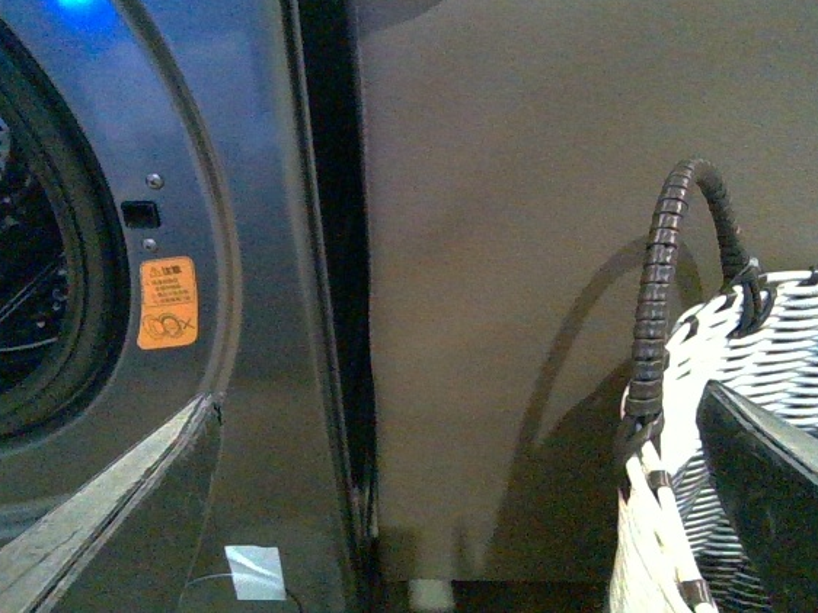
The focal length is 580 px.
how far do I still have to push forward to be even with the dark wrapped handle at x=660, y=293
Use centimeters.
9.6 cm
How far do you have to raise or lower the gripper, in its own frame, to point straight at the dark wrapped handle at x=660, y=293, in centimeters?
down: 3.9 cm
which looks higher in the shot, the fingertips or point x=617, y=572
the fingertips
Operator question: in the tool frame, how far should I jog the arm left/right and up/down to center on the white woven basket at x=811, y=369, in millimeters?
right: 237 mm, then down: 152 mm
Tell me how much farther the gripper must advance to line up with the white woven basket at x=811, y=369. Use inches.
7.5 in
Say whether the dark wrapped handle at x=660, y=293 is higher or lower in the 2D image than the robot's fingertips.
higher
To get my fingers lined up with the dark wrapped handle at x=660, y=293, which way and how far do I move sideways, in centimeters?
right: 8.4 cm
